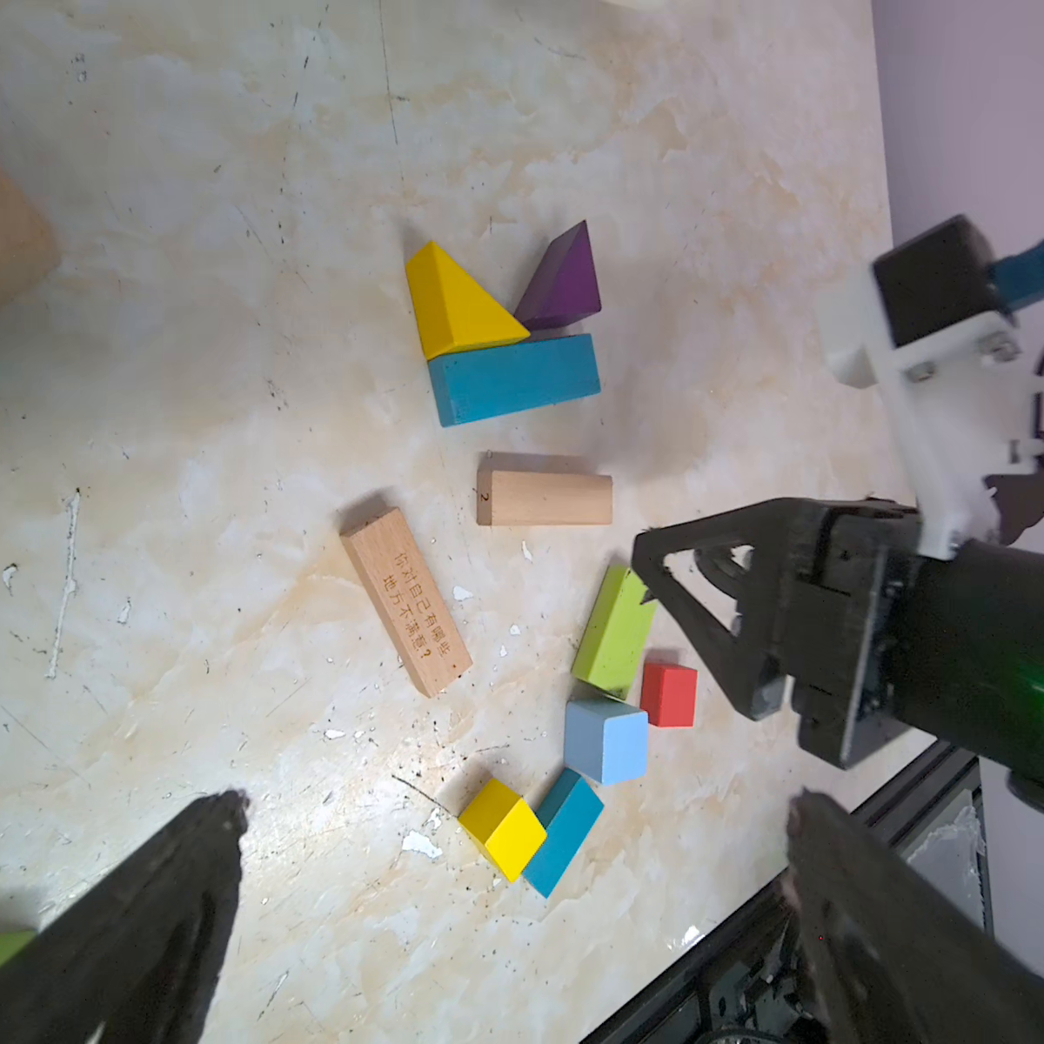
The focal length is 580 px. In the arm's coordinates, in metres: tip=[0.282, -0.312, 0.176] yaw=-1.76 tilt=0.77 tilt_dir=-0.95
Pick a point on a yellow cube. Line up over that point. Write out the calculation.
Yellow cube: at (500, 820)
Spot straight below the gripper: (277, 661)
Offset right in the image ≈ 0.091 m
Offset up in the image ≈ -0.071 m
Image right, in the arm's axes = (cos(yaw), sin(yaw)) = (cos(-1.76), sin(-1.76)) = (-0.188, -0.982)
Image up, in the arm's axes = (-sin(yaw), cos(yaw)) = (0.982, -0.188)
Move = offset right × image right + offset up × image up = 0.091 × (-0.188, -0.982) + (-0.071) × (0.982, -0.188) = (-0.087, -0.076) m
Target = tip + move = (0.282, -0.312) + (-0.087, -0.076) = (0.195, -0.388) m
Distance to move = √((-0.087)² + (-0.076)²) = 0.116 m
Already lined up (within 0.02 m)? 0.116 ≥ 0.02, so no
